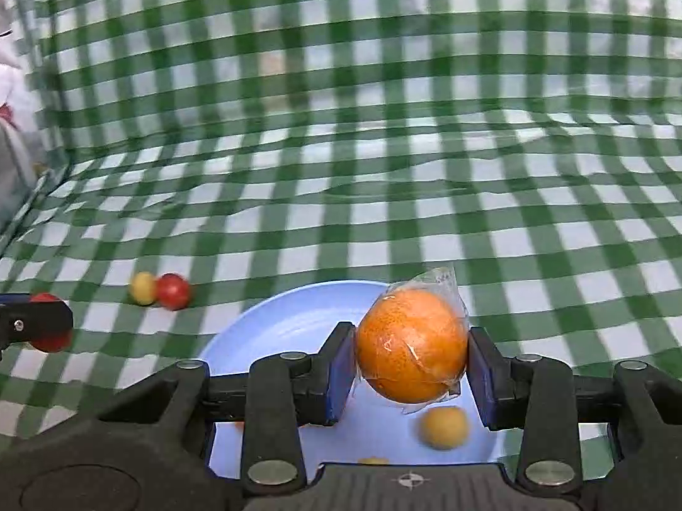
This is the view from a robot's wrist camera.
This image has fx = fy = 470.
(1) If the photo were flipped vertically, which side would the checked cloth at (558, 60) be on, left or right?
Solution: Right.
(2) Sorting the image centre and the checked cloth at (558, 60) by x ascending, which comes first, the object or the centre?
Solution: The centre.
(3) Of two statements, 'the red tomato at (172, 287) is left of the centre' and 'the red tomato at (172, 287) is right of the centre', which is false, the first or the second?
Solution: The second.
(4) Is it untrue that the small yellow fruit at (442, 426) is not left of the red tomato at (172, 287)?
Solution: No.
